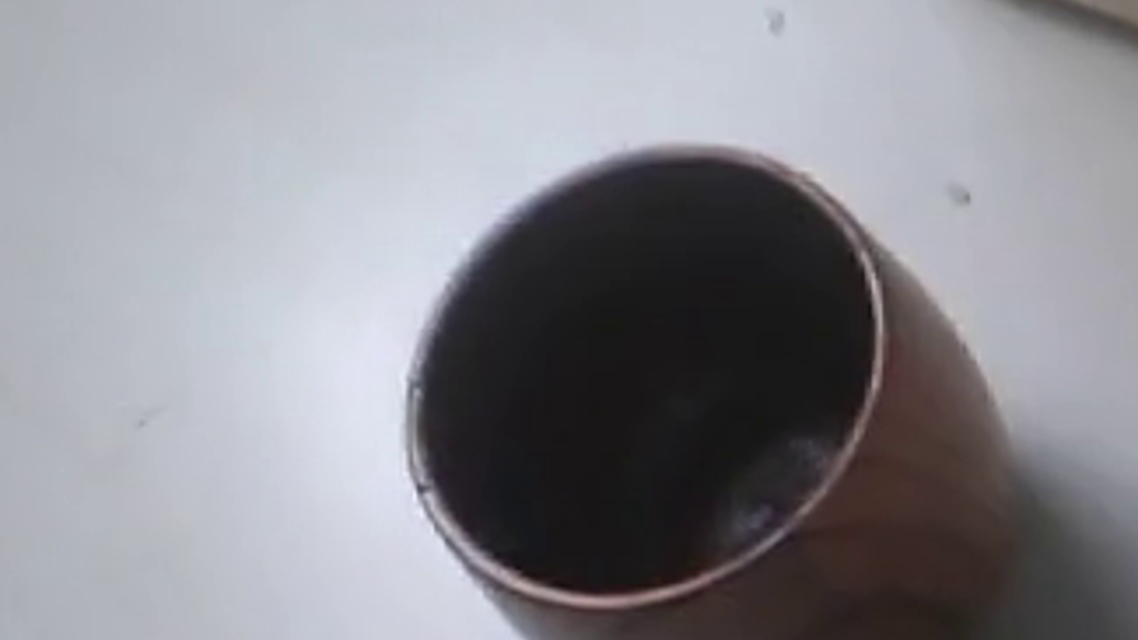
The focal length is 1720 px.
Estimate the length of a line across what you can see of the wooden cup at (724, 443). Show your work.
Real size ~ 6.7 cm
Edges: (528, 639), (902, 266)
Size in the image = sqrt((902 - 528)**2 + (639 - 266)**2) = 528 px
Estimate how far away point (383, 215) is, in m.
0.356
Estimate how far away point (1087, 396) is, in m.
0.274
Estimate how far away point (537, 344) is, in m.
0.250
